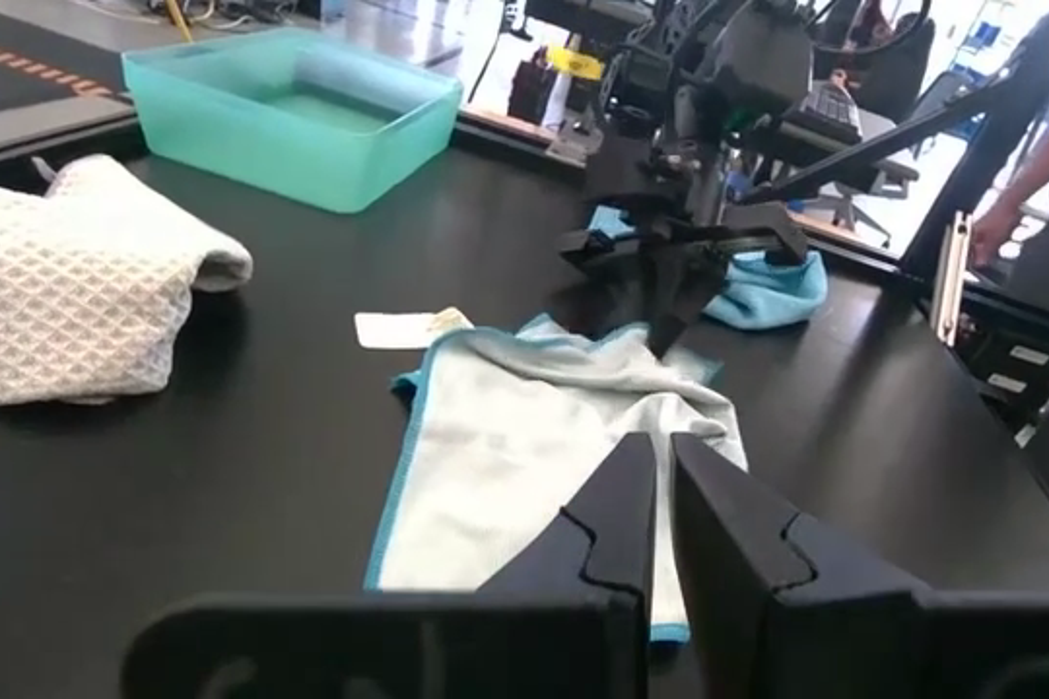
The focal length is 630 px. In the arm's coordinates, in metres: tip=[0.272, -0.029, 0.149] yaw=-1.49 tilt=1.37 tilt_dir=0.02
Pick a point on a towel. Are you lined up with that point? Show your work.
Towel: pixel (533, 397)
Going straight down, the gripper lands: below the image
Error right in the image ~ -0.010 m
Error up in the image ~ 0.213 m
Image right, in the arm's axes = (cos(yaw), sin(yaw)) = (cos(-1.49), sin(-1.49)) = (0.081, -0.997)
Image up, in the arm's axes = (-sin(yaw), cos(yaw)) = (0.997, 0.081)
Move = error right * image right + error up * image up = -0.010 * (0.081, -0.997) + 0.213 * (0.997, 0.081) = (0.212, 0.027) m
Target = tip + move = (0.272, -0.029) + (0.212, 0.027) = (0.484, -0.002) m
Distance to move = sqrt(0.212**2 + 0.027**2) = 0.214 m
Lined up (within 0.02 m)? 0.214 >= 0.02, so no
